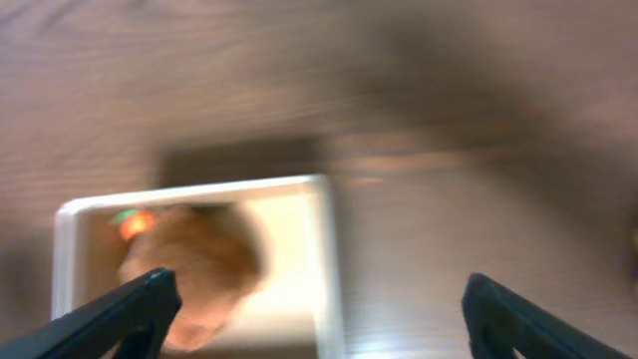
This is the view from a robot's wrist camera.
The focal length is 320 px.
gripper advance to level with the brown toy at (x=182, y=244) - 5.1 inches.
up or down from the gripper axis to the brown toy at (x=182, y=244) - Down.
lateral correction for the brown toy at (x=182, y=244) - Left.
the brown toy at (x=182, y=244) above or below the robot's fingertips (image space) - Above.
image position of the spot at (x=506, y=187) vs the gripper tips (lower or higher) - Higher.
